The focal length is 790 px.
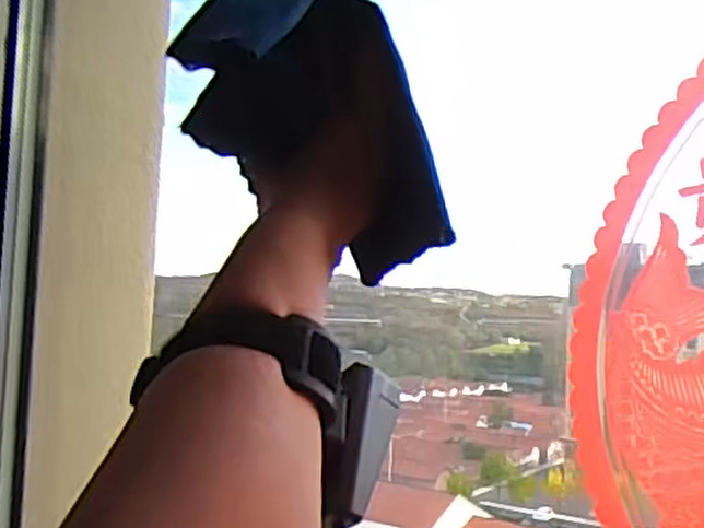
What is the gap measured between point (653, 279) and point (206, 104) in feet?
0.932

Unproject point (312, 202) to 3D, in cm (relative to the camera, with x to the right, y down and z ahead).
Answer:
(-1.8, -3.0, 39.4)

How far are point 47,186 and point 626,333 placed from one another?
2.128ft

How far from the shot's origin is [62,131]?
0.833m

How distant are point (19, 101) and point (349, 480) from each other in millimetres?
605

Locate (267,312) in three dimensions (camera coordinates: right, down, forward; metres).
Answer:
(-0.031, 0.018, 0.311)

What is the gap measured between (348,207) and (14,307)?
48.8 centimetres

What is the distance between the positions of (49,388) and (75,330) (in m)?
0.062

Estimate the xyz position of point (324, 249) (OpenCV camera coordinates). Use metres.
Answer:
(-0.011, -0.006, 0.358)

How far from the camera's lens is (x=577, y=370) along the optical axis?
329mm

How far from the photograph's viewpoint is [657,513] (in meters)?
0.304

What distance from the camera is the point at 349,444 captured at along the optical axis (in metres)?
0.339

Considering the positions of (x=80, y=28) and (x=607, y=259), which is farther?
(x=80, y=28)

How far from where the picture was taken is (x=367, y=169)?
0.417 meters

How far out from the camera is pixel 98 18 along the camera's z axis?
34.49 inches

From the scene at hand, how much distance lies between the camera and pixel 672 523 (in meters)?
0.299

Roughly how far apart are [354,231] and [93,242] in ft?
1.701

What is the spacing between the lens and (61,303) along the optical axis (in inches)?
32.41

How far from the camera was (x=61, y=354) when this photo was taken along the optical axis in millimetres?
825

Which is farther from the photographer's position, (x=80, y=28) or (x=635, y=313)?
(x=80, y=28)
